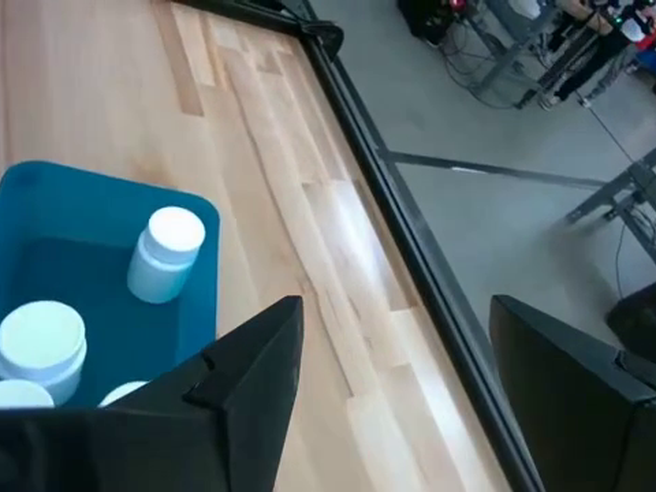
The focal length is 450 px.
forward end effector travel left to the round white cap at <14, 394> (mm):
66
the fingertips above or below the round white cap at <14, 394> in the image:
above
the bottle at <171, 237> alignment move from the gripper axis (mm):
134 to the left; 40 down
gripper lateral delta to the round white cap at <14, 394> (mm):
168 to the left
